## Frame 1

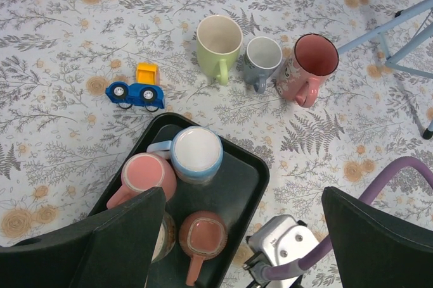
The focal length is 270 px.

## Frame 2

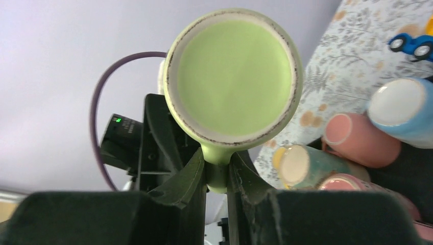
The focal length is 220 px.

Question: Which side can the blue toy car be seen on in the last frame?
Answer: right

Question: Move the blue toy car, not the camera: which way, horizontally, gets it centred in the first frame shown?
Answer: right

